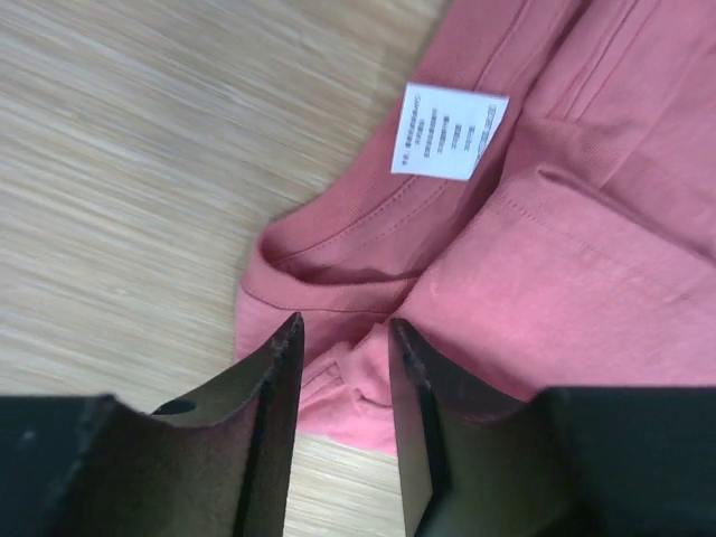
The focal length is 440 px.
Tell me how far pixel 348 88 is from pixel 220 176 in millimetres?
55

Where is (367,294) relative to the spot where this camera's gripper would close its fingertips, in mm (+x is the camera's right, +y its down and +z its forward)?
(7, -9, 25)

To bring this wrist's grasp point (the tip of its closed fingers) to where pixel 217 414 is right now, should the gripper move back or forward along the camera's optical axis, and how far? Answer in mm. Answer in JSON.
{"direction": "back", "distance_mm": 81}

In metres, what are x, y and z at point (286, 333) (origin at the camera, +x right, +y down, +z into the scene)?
(-0.021, 0.018, 0.125)

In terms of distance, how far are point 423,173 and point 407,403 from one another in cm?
7.1

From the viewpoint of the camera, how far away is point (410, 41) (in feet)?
0.42

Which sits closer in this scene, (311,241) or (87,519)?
(87,519)

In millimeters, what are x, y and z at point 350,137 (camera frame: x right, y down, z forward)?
(-3, -44, 145)

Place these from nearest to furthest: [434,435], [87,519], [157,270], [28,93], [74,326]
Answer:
[87,519]
[434,435]
[28,93]
[157,270]
[74,326]

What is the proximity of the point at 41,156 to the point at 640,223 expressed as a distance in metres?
0.21

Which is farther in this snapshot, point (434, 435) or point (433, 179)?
point (433, 179)

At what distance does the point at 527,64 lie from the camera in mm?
129

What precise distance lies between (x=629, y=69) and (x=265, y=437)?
139 mm

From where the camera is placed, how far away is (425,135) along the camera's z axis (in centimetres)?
13.1

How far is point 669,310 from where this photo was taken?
0.18 meters

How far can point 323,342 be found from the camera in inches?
7.42

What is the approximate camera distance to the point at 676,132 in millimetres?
136

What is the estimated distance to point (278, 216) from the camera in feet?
0.54

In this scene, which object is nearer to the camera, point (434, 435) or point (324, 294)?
point (434, 435)

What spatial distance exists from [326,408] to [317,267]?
0.07 metres

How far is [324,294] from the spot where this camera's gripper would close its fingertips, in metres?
0.03

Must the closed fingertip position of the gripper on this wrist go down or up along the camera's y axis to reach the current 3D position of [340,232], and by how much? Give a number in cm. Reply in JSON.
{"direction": "up", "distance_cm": 3.3}

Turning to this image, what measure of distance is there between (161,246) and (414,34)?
4.82 inches

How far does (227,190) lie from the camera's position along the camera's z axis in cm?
15.9

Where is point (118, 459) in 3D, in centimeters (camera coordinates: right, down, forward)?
(-2.1, 1.6, 3.7)

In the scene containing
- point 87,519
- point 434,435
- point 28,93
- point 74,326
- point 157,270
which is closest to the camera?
point 87,519

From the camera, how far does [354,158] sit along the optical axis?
0.15 m
